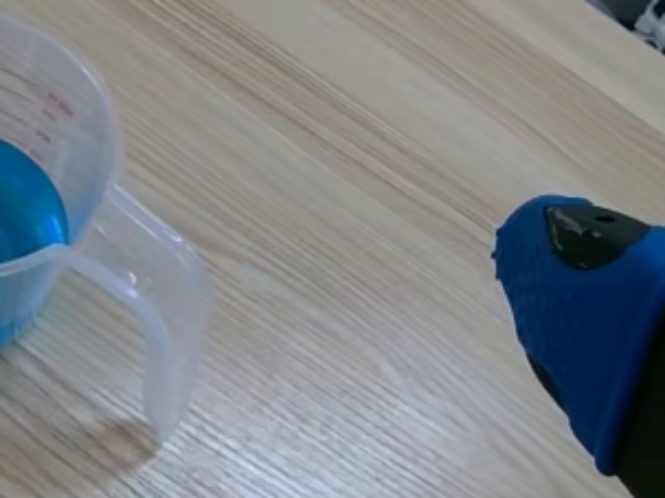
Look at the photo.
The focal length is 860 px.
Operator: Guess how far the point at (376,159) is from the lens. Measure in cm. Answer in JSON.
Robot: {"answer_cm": 40.5}
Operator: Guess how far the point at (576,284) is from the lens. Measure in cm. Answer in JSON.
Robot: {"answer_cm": 10.5}
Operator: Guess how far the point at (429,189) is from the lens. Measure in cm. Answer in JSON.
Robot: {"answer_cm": 40.9}
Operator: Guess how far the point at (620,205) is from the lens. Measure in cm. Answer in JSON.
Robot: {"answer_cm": 45.9}
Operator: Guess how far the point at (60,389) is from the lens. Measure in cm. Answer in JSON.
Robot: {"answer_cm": 29.2}
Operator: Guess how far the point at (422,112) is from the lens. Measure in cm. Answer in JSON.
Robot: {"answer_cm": 43.4}
